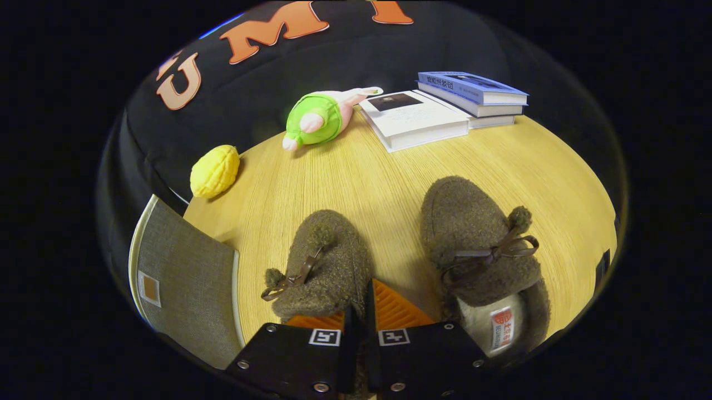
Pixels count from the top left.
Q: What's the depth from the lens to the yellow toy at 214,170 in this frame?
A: 33.6 centimeters.
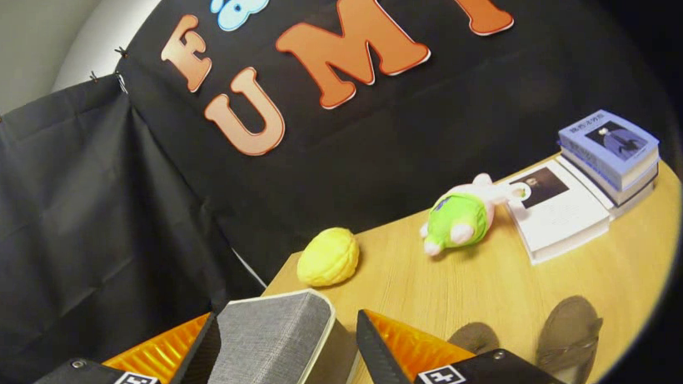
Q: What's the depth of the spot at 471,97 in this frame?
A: 63.9 centimeters.
